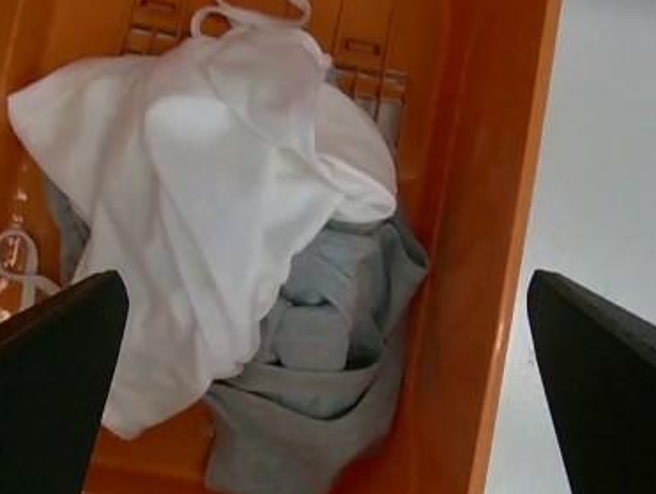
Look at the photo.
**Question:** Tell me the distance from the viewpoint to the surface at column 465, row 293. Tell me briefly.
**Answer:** Looks like 32.1 centimetres.

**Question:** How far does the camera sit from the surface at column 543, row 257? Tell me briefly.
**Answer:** The surface at column 543, row 257 sits about 45.1 centimetres away.

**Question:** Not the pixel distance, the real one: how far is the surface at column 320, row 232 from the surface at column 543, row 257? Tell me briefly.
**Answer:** Roughly 18.2 centimetres in a straight line.

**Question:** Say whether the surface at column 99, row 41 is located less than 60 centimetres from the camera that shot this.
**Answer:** yes

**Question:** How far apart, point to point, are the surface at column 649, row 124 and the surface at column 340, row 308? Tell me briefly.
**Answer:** That's roughly 26.4 centimetres.

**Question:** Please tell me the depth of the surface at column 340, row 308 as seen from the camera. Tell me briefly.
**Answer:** The depth is 34.3 centimetres.

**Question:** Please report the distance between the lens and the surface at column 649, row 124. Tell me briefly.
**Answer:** 45.7 centimetres or so.

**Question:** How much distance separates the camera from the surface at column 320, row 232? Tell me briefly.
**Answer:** About 33.9 centimetres from the camera.

